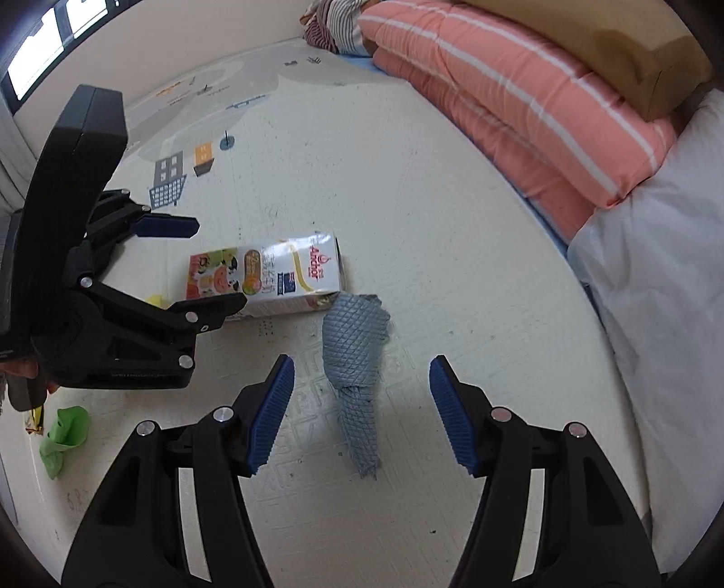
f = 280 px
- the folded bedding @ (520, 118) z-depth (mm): 203
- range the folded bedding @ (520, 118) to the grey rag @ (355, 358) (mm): 267
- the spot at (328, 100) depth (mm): 371
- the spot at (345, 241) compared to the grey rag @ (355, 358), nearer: grey rag @ (355, 358)
